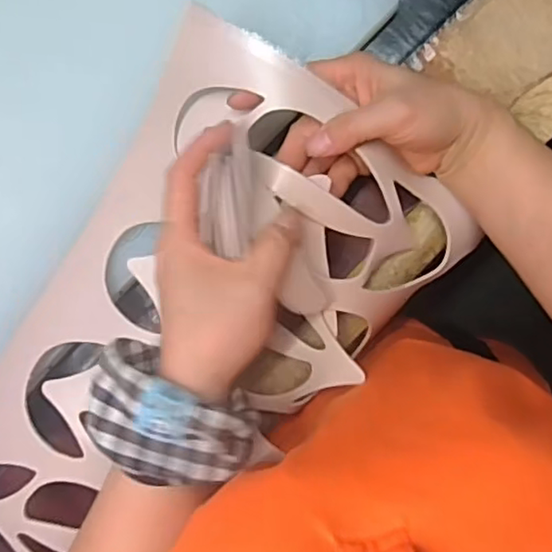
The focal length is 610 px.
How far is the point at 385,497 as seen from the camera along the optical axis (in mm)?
266

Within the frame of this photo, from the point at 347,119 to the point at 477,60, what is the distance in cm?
14.5

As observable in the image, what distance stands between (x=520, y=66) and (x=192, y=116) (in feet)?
0.769

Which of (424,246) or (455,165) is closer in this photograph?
(455,165)

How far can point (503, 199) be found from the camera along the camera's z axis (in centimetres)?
36.3

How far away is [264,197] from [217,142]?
1.66 inches

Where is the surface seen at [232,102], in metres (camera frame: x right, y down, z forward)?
(-0.026, -0.104, 0.353)

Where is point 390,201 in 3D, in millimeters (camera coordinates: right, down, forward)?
(70, -48, 373)

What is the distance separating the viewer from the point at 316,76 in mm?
353

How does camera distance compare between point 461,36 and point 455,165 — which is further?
point 461,36

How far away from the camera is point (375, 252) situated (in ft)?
1.255

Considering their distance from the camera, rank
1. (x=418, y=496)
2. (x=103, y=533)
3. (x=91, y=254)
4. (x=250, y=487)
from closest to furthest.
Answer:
(x=418, y=496)
(x=250, y=487)
(x=103, y=533)
(x=91, y=254)

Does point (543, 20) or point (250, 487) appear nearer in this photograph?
point (250, 487)

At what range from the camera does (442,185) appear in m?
0.396

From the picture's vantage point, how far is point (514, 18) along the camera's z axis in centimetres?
41.4

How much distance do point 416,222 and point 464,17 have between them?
153 millimetres

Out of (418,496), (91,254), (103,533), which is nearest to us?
(418,496)

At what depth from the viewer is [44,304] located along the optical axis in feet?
1.370

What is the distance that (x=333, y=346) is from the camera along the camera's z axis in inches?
15.46

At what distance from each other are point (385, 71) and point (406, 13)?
96 millimetres

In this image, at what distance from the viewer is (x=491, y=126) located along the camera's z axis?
14.07 inches

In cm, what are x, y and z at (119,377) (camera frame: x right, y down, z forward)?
(-7.7, 4.8, 31.2)

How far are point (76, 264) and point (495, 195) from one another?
0.894ft
